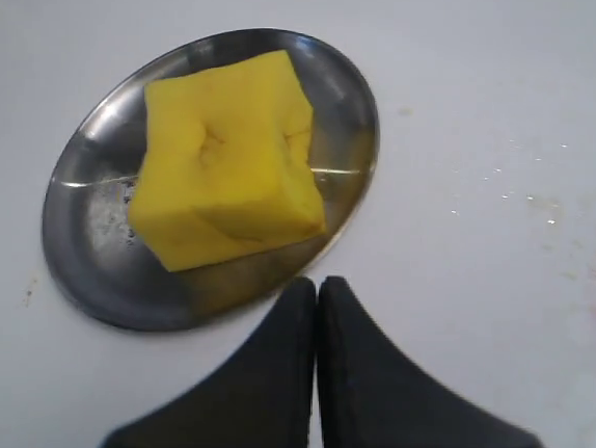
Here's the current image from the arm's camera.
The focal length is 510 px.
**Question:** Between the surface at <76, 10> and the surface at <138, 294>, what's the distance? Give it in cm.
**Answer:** Close to 36.4 centimeters.

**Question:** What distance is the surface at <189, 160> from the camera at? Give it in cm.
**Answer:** About 29.9 centimeters from the camera.

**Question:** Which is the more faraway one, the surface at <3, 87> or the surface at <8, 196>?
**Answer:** The surface at <3, 87>.

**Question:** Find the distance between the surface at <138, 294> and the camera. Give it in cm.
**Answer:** The camera is 34.3 centimeters from the surface at <138, 294>.

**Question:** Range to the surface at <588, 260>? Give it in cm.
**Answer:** Maybe 28.8 centimeters.

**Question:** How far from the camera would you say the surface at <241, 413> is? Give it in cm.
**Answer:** Close to 6.8 centimeters.

